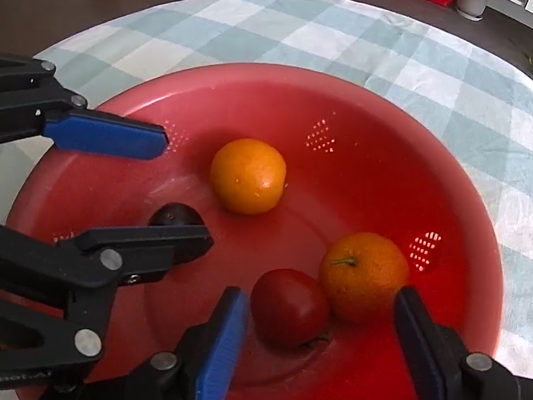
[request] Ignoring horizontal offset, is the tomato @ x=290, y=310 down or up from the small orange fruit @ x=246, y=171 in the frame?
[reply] down
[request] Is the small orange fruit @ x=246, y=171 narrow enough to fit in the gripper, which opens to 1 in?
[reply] no
